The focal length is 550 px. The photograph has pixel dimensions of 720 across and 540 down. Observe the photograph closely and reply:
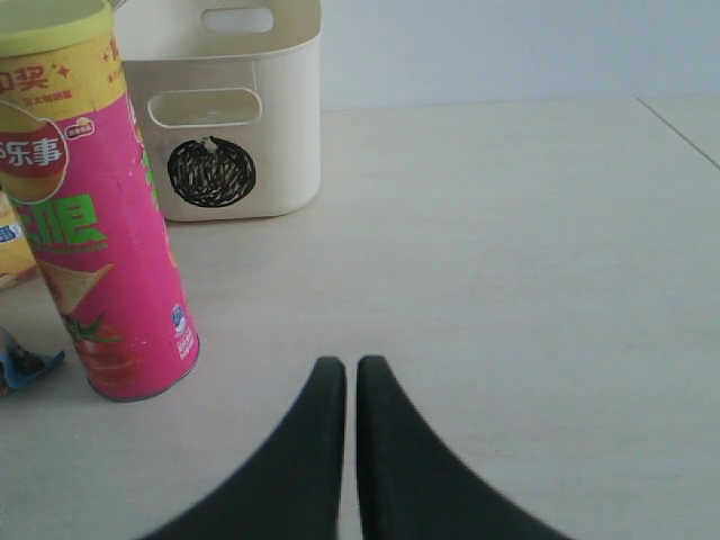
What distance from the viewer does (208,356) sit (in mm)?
350

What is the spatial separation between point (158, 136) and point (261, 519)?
39.3 cm

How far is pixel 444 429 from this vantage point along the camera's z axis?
0.301m

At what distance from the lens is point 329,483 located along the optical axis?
0.237 ft

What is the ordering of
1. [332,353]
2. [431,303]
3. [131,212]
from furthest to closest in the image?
[431,303] → [332,353] → [131,212]

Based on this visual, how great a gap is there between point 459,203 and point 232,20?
328mm

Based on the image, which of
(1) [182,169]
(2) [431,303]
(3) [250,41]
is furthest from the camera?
(3) [250,41]

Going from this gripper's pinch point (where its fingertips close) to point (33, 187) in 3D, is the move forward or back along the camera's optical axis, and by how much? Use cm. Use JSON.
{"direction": "forward", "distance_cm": 11.9}

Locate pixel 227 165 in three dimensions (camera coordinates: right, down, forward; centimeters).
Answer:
(-10.2, -6.3, 43.3)

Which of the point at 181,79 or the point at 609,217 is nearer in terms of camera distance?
the point at 181,79

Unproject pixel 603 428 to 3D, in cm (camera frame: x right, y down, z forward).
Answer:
(13.1, 9.7, 29.9)

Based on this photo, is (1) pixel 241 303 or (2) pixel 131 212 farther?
(1) pixel 241 303

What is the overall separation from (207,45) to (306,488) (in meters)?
0.615

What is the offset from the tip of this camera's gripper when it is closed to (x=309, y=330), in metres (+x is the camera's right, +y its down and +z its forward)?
(-0.031, 0.023, 0.244)

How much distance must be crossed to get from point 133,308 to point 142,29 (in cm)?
35.3

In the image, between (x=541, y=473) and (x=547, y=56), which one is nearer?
(x=541, y=473)

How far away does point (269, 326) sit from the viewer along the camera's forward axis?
1.207 feet

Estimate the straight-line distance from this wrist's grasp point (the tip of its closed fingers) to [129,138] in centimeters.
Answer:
19.0

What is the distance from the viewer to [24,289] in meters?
0.408

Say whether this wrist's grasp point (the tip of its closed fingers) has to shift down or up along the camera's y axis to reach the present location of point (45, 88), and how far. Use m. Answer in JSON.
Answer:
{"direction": "up", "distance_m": 0.094}

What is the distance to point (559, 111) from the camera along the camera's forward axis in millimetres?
626

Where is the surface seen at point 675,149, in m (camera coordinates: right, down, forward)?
(0.310, -0.095, 0.547)

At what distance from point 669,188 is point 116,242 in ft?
1.473

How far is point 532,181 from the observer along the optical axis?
19.98 inches

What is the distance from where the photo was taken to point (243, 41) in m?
0.609

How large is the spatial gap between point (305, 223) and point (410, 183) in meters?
0.110

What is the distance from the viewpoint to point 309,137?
44.8 cm
